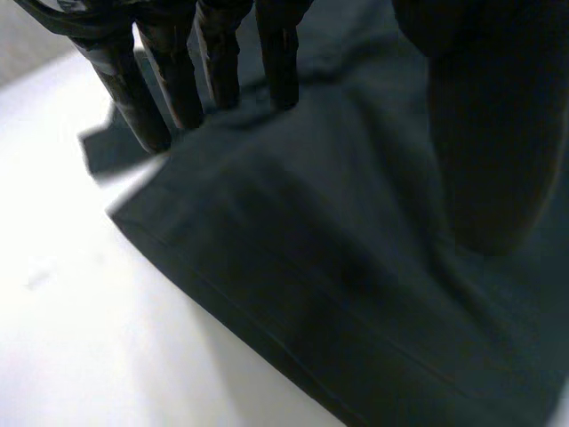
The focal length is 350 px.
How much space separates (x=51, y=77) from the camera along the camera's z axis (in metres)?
0.615

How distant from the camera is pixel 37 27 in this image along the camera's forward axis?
0.615 metres

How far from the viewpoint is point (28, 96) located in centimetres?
58.7
